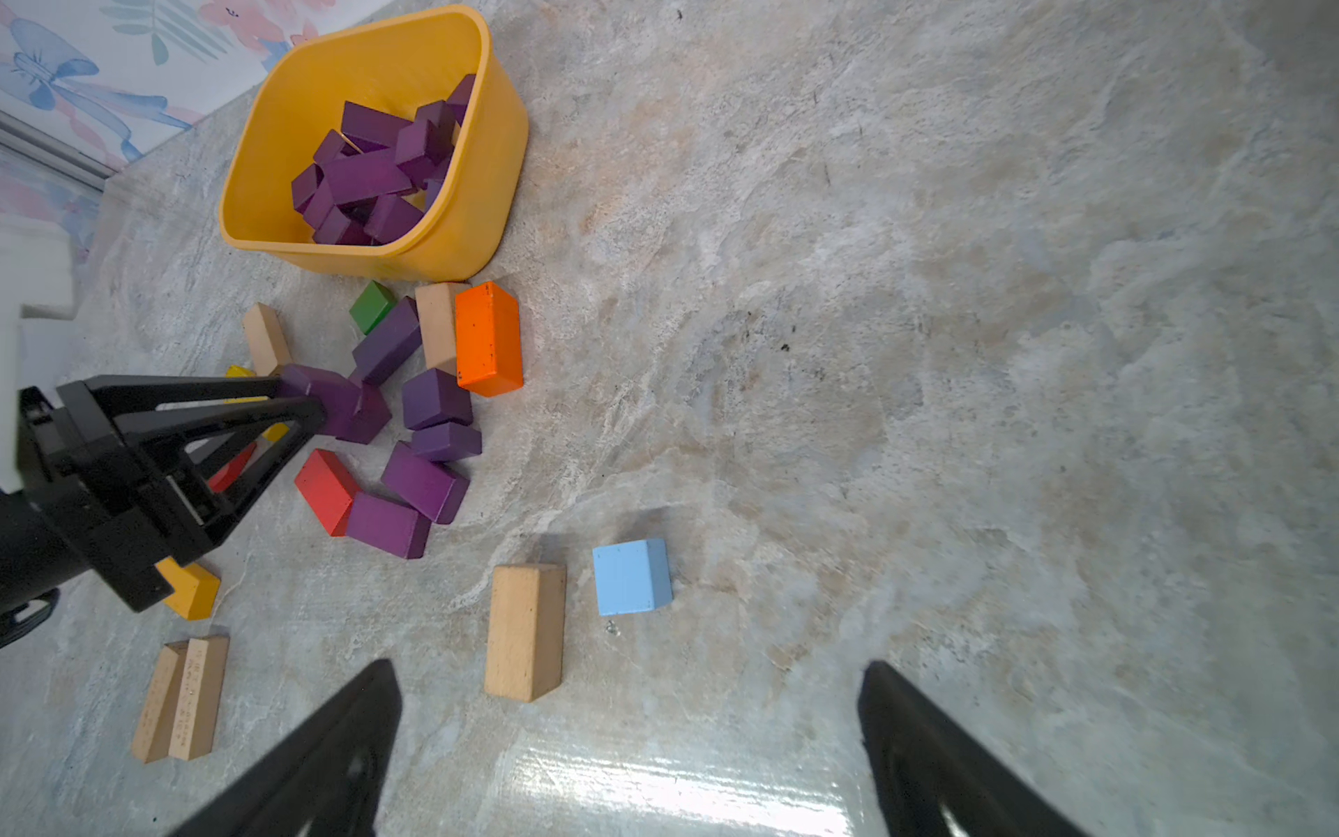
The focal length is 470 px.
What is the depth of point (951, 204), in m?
0.256
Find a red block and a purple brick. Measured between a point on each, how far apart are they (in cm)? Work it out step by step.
Red block: at (326, 489), depth ≈ 35.9 cm
Purple brick: at (329, 395), depth ≈ 33.1 cm
Gap in the image plane ≈ 6.9 cm
Depth gap = 35.9 − 33.1 = 2.8 cm
Straight-line distance = √(gap in the image plane² + depth gap²) = √(6.9² + 2.8²) = 7.4 cm
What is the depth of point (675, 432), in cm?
28.7
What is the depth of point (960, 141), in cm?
26.0
